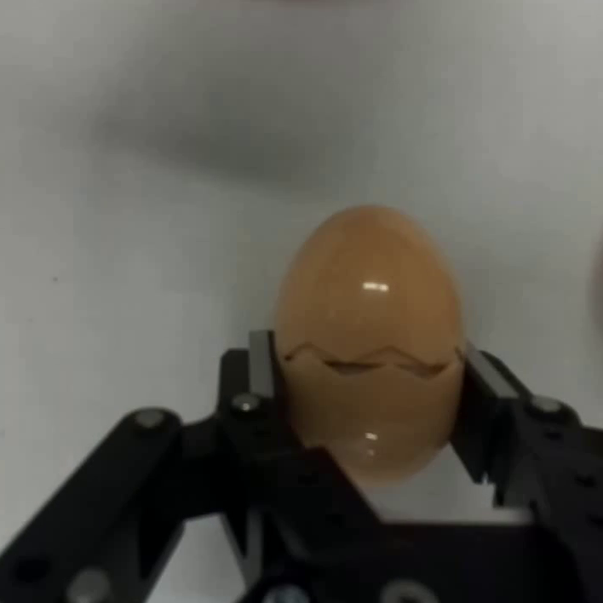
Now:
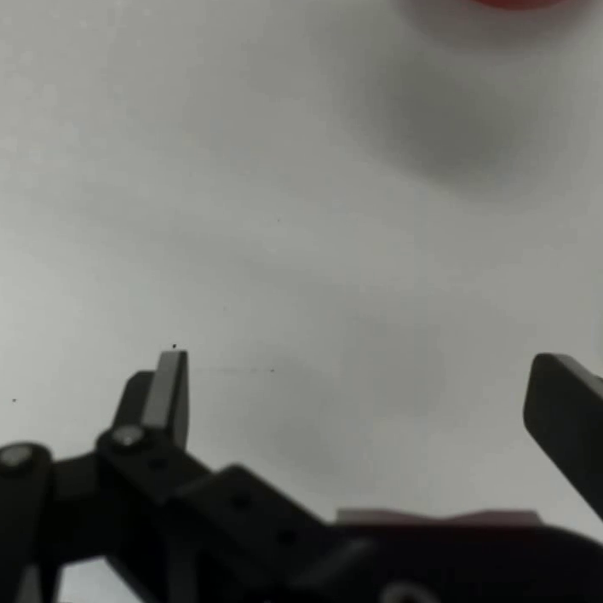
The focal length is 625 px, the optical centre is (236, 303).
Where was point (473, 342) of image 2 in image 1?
hidden
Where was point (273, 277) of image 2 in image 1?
[81, 372]
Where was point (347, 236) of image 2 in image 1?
[174, 289]
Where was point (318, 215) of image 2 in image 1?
[125, 268]
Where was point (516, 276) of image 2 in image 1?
hidden
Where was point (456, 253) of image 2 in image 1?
hidden
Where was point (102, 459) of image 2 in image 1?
on the gripper
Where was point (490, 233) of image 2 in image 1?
hidden
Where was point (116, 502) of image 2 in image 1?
on the gripper
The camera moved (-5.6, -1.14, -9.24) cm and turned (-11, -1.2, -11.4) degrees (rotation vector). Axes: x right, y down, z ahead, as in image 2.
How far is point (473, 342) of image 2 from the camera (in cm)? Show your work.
In image 1: hidden, so can't triangulate
Depth ≈ 27.2 cm
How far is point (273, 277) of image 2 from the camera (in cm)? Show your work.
In image 1: (81, 372)
Lens distortion: small
Without the rotation = (81, 372) rotated by (11, 1.2, 11.4) degrees = (96, 222)
Parallax in x = 96 - 273 = -177 px
Pixels from centre = 96 - 236 = -140 px
Depth = (focal length × move right - pixels from centre × move ahead) / parallax = (625 × (-5.6) - (-140) × (-9.24)) / (-177) = (-3500 - 1293.6) / (-177) = -4793.6 / (-177) = 27.1 cm
